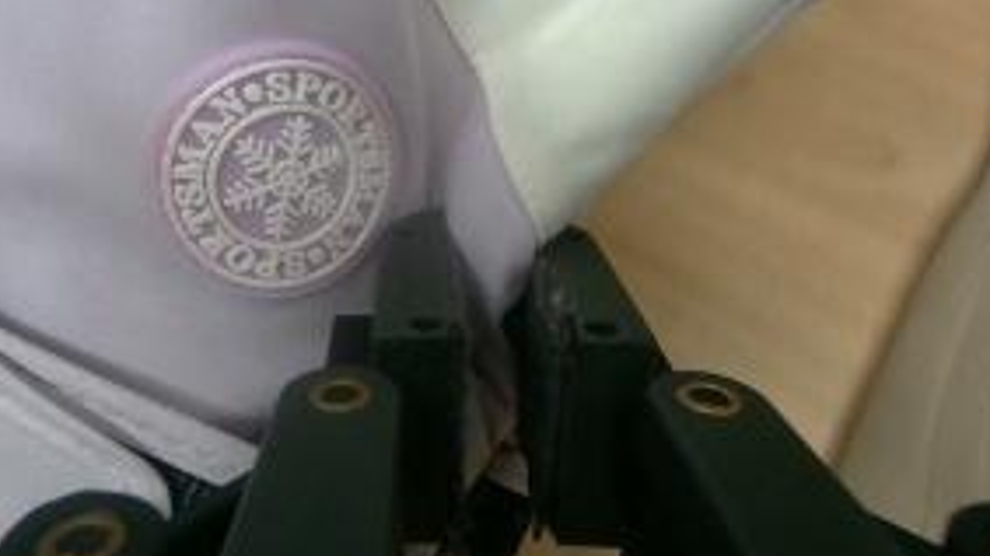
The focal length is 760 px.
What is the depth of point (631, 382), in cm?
7.7
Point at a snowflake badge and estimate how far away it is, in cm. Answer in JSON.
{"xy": [278, 194], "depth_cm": 8.6}
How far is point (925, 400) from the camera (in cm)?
16.8
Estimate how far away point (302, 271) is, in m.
0.090
